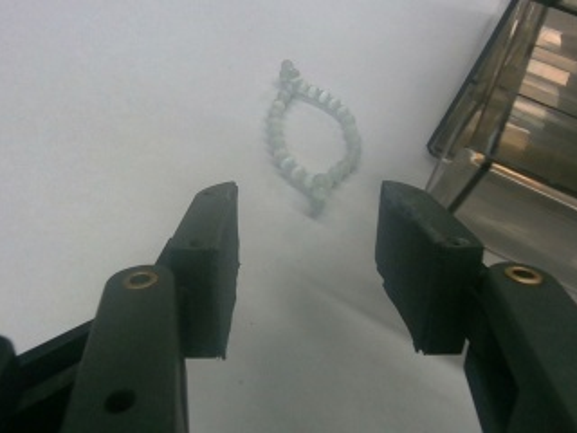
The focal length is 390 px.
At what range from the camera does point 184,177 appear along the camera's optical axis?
151 millimetres

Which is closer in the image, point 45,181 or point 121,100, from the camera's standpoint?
point 45,181

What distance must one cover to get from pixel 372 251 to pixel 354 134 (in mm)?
56

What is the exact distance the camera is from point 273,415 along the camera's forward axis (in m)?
0.11

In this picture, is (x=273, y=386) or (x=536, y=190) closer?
(x=536, y=190)

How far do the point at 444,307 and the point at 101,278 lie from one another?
104 millimetres

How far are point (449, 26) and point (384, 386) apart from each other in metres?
0.20

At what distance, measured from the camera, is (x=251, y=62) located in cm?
19.3

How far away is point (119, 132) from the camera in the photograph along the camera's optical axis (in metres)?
0.16

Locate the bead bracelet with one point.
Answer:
(314, 136)

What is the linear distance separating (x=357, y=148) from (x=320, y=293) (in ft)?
0.22

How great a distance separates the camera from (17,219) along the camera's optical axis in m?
0.13

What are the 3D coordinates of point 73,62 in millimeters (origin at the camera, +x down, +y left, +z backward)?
(-72, 100, -179)

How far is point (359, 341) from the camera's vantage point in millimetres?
125

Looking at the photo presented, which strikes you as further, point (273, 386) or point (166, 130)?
point (166, 130)

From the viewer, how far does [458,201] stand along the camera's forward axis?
0.09 metres

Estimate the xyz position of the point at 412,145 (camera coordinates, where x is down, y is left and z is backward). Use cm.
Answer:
(-3.1, -5.4, -17.3)

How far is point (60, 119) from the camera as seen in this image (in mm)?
160
